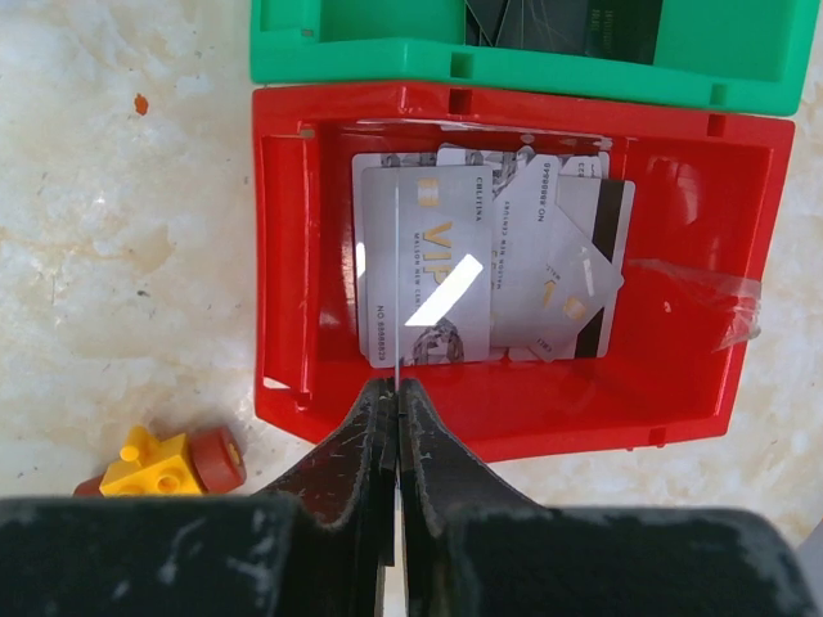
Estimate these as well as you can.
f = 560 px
With axes x right, y down, z forward, give the vector in millimeters that goes from the camera to the VIP credit card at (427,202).
7, -45, 230
